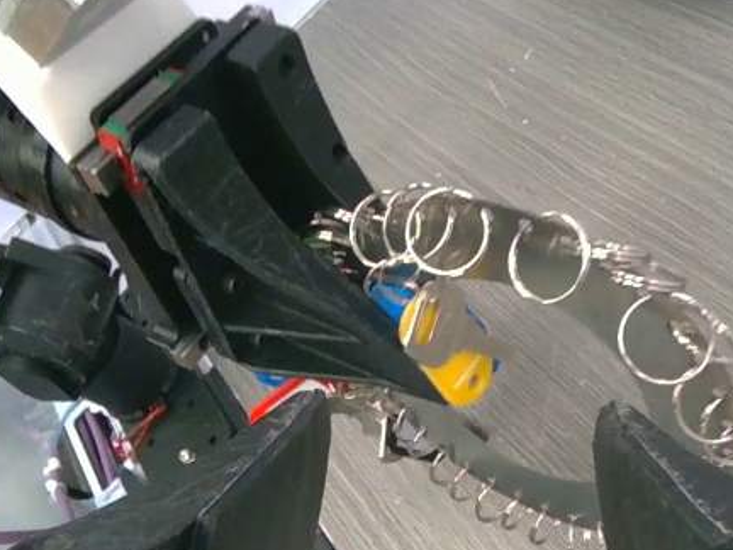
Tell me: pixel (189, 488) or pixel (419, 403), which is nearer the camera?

pixel (189, 488)

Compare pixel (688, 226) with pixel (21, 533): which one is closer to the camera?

pixel (688, 226)

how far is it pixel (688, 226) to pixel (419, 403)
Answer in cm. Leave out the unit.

24.3

